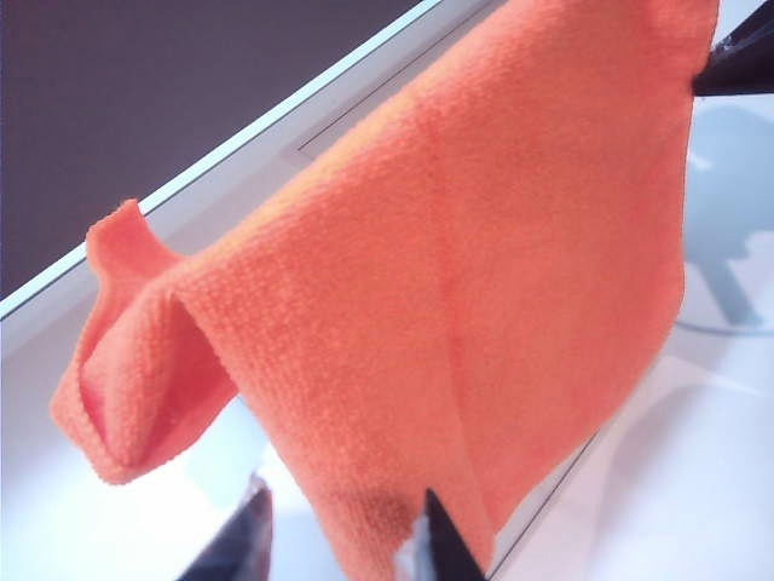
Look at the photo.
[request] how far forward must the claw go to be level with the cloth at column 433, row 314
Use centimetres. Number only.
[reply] 7.9
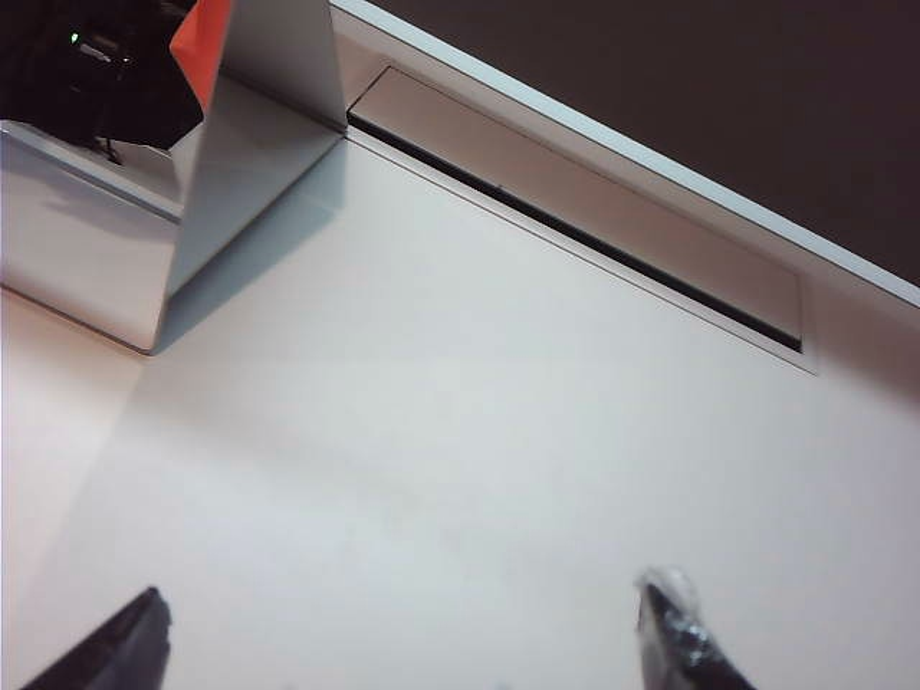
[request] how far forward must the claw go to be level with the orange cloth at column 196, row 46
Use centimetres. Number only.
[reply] 18.5
